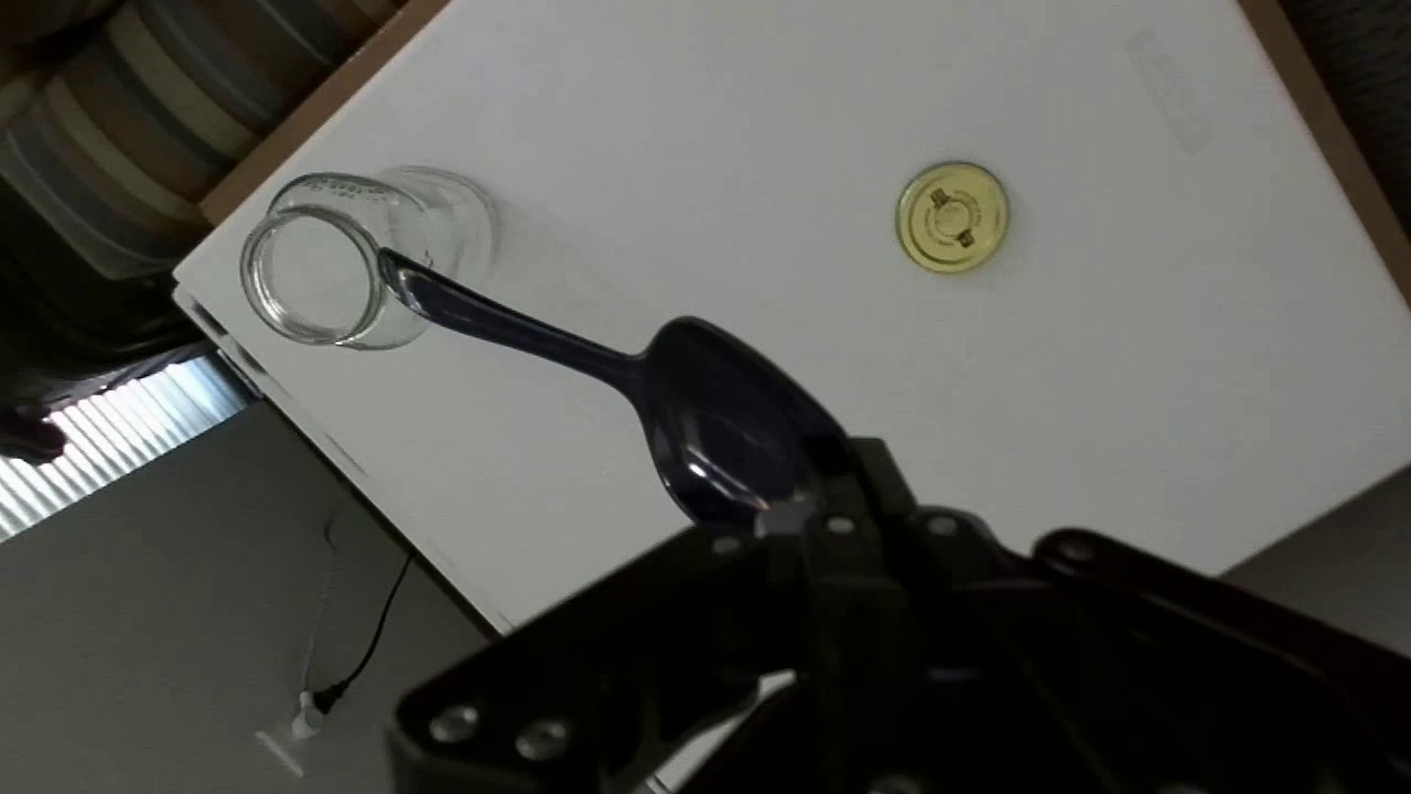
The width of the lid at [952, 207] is 6.6 centimeters.
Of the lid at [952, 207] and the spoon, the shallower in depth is the spoon.
